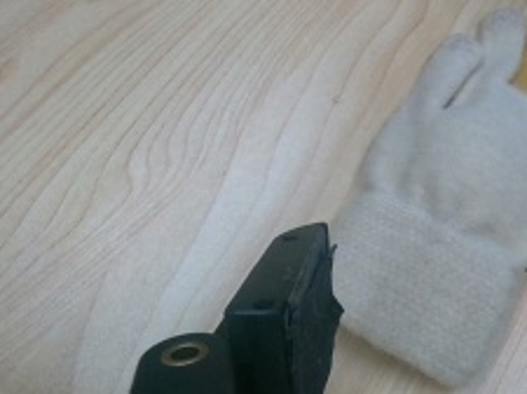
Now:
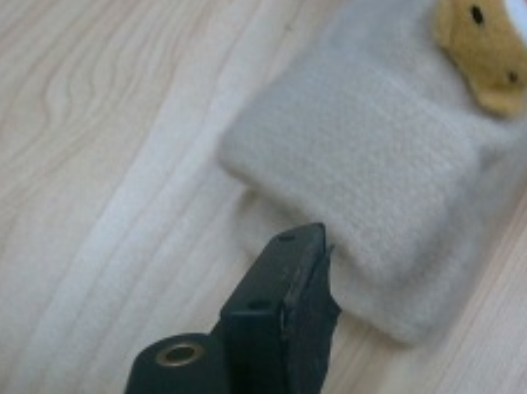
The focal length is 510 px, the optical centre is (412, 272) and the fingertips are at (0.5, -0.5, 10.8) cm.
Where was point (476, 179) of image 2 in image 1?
[505, 230]
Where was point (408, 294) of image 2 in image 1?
[452, 342]
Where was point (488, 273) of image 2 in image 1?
[520, 321]
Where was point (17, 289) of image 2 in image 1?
[107, 338]
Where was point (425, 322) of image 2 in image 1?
[467, 368]
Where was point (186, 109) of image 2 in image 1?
[248, 175]
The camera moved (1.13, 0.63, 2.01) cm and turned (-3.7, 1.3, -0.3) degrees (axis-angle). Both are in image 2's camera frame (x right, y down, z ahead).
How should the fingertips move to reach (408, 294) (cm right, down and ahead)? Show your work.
Same point in image 1: (452, 342)
Lens distortion: small
With the camera's turn undone = (452, 342) rotated by (3.7, -1.3, 0.3) degrees = (440, 309)
Disparity in x = 440 - 408 = 32 px
Pixels from centre = 440 - 412 = 28 px
Depth = (focal length * move right - pixels from centre * move ahead) / disparity = (510 * 1.13 - 28 * 2.01) / 32 = (576.3 - 56.28) / 32 = 520.02 / 32 = 16.3 cm
Right of the camera = (x - centre x) * depth / focal length = (408 - 412) * 16.3 / 510 = -0.1 cm
Down from the camera = (y - centre y) * depth / focal length = (294 - 272) * 16.3 / 510 = 0.7 cm
Offset = (right, down, depth) - fingertips = (-0.1, 0.7, 16.3) - (0.5, -0.5, 10.8) = (-0.6, 1.2, 5.5) cm
Would the fingertips close on that exact spot? no
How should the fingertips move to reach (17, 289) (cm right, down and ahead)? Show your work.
Same point in image 1: (107, 338)
Lens distortion: small
With the camera's turn undone = (107, 338) rotated by (3.7, -1.3, 0.3) degrees = (93, 304)
Disparity in x = 93 - 17 = 76 px
Pixels from centre = 93 - 412 = -319 px
Depth = (focal length * move right - pixels from centre * move ahead) / disparity = (510 * 1.13 - (-319) * 2.01) / 76 = (576.3 - (-641.19)) / 76 = 1217.49 / 76 = 16.0 cm
Right of the camera = (x - centre x) * depth / focal length = (17 - 412) * 16.0 / 510 = -12.4 cm
Down from the camera = (y - centre y) * depth / focal length = (289 - 272) * 16.0 / 510 = 0.5 cm
Offset = (right, down, depth) - fingertips = (-12.4, 0.5, 16.0) - (0.5, -0.5, 10.8) = (-12.9, 1.0, 5.2) cm
Would the fingertips close on that exact spot? no
